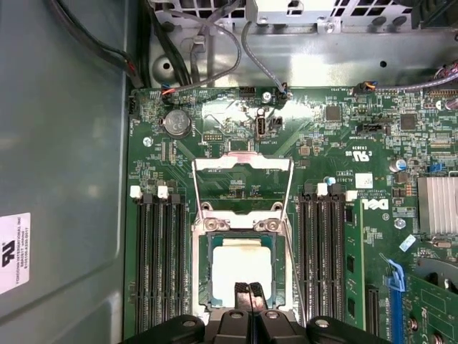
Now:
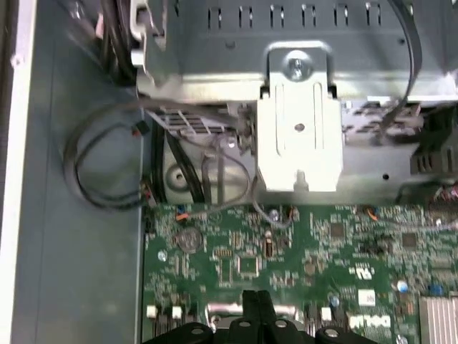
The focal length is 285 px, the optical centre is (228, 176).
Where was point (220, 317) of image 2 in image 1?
[212, 203]
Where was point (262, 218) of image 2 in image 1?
[255, 100]
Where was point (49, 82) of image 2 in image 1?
out of view
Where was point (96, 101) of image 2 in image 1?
out of view
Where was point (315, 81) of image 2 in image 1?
out of view
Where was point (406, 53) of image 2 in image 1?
out of view
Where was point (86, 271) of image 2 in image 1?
[60, 104]
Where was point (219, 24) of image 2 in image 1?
out of view
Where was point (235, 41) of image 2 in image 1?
out of view
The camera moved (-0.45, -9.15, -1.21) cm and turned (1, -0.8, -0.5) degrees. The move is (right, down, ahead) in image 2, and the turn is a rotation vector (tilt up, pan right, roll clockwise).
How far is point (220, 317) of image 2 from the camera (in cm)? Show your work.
Match in image 1: (212, 203)
Lens distortion: small
With the camera's turn undone = (212, 203) rotated by (-1, 0.8, 0.5) degrees = (216, 208)
Shift in y = 208 - 317 = -109 px
Pixels from centre = 208 - 176 = 32 px
Depth = (focal length × move down - pixels from centre × move ahead) / shift = (285 × (-9.15) - 32 × (-1.21)) / (-109) = (-2607.75 - (-38.72)) / (-109) = -2569.03 / (-109) = 23.6 cm
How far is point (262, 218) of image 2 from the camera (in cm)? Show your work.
Match in image 1: (255, 100)
Lens distortion: small
With the camera's turn undone = (255, 100) rotated by (-1, 0.8, 0.5) degrees = (260, 105)
Shift in y = 105 - 218 = -113 px
Pixels from centre = 105 - 176 = -71 px
Depth = (focal length × move down - pixels from centre × move ahead) / shift = (285 × (-9.15) - (-71) × (-1.21)) / (-113) = (-2607.75 - 85.91) / (-113) = -2693.66 / (-113) = 23.8 cm
